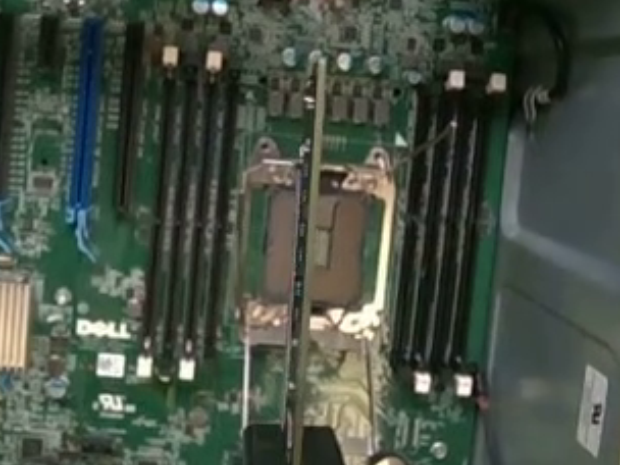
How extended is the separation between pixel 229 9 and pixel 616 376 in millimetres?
229

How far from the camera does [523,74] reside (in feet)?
1.300

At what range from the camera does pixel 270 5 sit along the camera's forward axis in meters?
0.383

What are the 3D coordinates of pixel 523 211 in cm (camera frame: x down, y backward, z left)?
(-1.1, -39.9, -10.1)

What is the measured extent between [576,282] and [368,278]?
0.351ft

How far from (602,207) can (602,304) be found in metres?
0.037

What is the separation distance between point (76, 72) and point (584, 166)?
0.232 meters

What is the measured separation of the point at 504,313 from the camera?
1.339 ft

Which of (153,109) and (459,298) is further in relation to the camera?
(459,298)

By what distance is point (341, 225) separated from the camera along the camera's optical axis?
0.404m

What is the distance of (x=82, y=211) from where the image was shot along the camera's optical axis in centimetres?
37.2

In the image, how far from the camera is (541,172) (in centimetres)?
38.0

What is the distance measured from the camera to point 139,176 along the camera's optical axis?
38.7 cm

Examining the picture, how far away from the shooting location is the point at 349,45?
39.2 cm

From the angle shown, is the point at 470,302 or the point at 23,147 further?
the point at 470,302

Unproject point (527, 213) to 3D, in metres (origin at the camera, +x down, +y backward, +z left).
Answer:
(-0.010, -0.393, -0.102)

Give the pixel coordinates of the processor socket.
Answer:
(319, 241)
